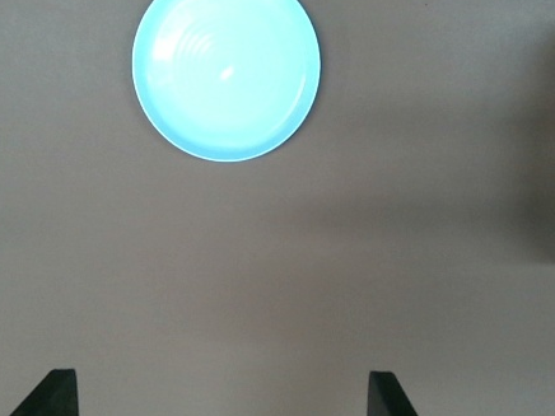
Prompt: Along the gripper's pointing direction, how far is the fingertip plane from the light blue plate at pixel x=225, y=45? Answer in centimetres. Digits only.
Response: 34.7

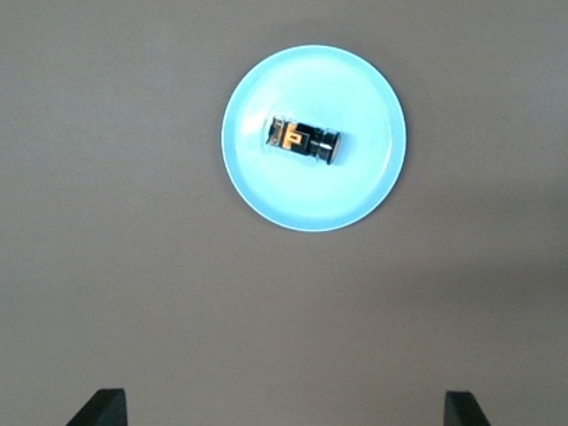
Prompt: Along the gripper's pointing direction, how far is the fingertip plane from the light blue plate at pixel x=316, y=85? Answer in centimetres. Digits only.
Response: 40.1

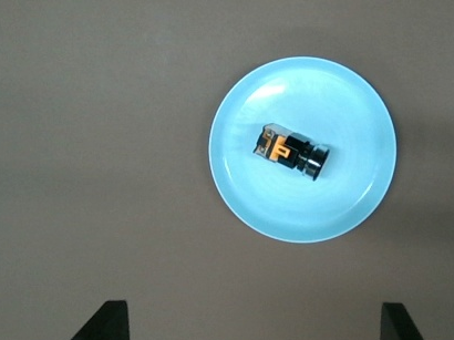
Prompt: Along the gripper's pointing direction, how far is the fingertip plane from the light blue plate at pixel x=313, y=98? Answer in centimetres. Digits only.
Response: 27.5

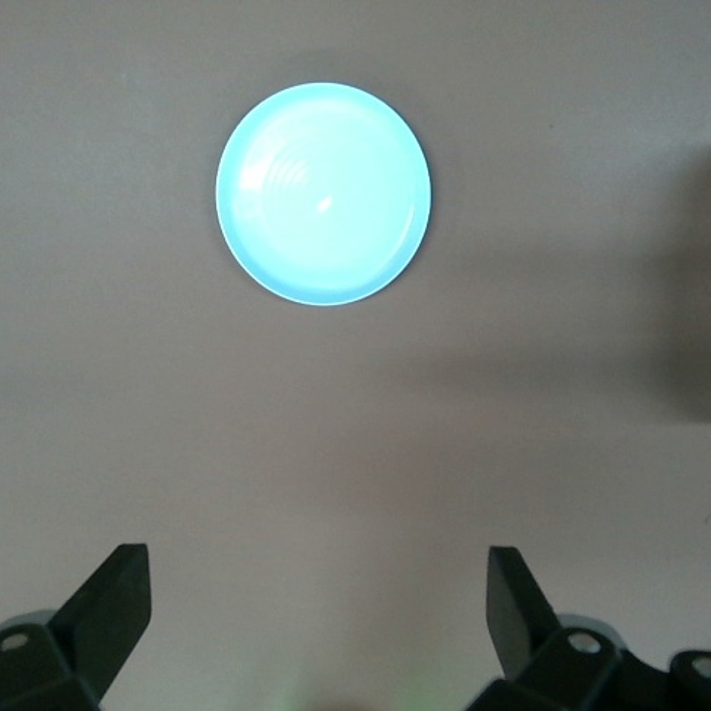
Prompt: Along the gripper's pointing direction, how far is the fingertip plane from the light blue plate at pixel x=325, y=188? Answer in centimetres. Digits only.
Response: 35.9

